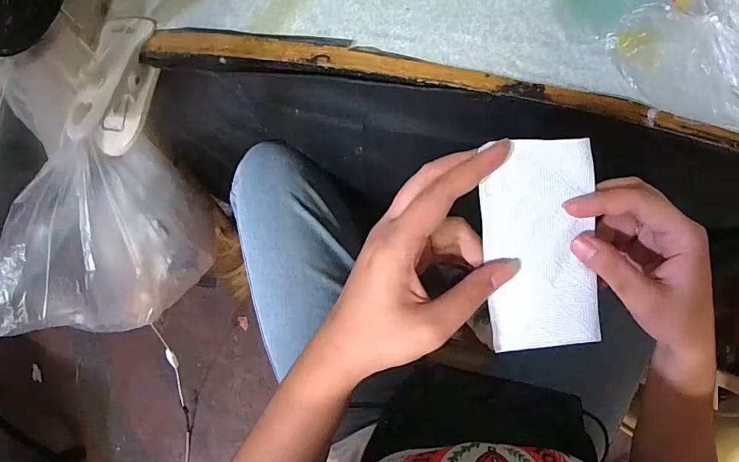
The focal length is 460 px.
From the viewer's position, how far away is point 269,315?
0.52 m

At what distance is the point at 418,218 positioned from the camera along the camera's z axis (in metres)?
0.24

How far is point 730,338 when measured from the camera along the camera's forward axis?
0.92 metres

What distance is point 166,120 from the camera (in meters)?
0.58

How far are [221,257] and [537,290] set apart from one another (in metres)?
0.96

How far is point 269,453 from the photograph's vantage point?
1.019ft

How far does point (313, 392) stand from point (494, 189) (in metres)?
0.17

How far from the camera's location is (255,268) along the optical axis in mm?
530

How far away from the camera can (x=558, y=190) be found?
25.4 centimetres

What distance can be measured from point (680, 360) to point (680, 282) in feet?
0.22

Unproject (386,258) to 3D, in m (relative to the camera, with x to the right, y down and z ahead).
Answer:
(0.009, 0.015, 0.249)

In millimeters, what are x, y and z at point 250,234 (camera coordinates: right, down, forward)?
(-142, 4, 530)

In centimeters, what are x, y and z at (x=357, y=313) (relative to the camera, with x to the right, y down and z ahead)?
(-0.8, 4.6, 26.1)

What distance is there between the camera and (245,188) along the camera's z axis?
537mm

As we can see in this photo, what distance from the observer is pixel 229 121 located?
1.768 ft
